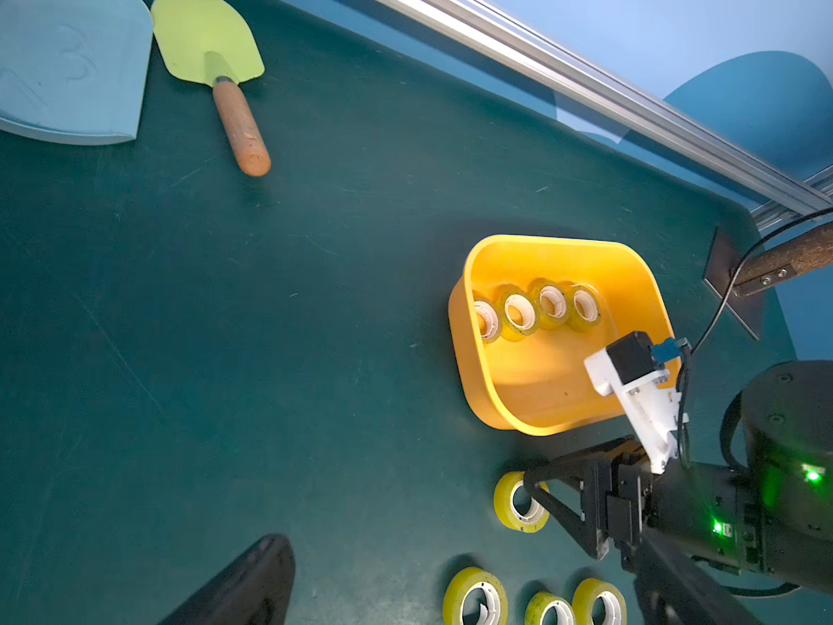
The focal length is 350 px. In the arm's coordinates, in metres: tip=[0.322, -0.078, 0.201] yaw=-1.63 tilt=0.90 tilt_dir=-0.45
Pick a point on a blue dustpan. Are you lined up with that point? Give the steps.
Blue dustpan: at (52, 69)
Going straight down, the gripper lands at: (352, 490)
Gap right in the image ≈ -0.227 m
Gap up in the image ≈ 0.257 m
Image right, in the arm's axes = (cos(yaw), sin(yaw)) = (cos(-1.63), sin(-1.63)) = (-0.059, -0.998)
Image up, in the arm's axes = (-sin(yaw), cos(yaw)) = (0.998, -0.059)
Move = gap right * image right + gap up * image up = -0.227 * (-0.059, -0.998) + 0.257 * (0.998, -0.059) = (0.270, 0.211) m
Target = tip + move = (0.322, -0.078) + (0.270, 0.211) = (0.592, 0.133) m
Distance to move = sqrt(0.270^2 + 0.211^2) = 0.343 m
Lined up (within 0.02 m)? 0.343 >= 0.02, so no
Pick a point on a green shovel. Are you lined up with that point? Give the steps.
Green shovel: at (209, 37)
Going straight down, the gripper lands at: (352, 490)
Gap right in the image ≈ -0.153 m
Gap up in the image ≈ 0.333 m
Image right, in the arm's axes = (cos(yaw), sin(yaw)) = (cos(-1.63), sin(-1.63)) = (-0.059, -0.998)
Image up, in the arm's axes = (-sin(yaw), cos(yaw)) = (0.998, -0.059)
Move = gap right * image right + gap up * image up = -0.153 * (-0.059, -0.998) + 0.333 * (0.998, -0.059) = (0.341, 0.133) m
Target = tip + move = (0.322, -0.078) + (0.341, 0.133) = (0.663, 0.055) m
Distance to move = sqrt(0.341^2 + 0.133^2) = 0.366 m
Lined up (within 0.02 m)? 0.366 >= 0.02, so no
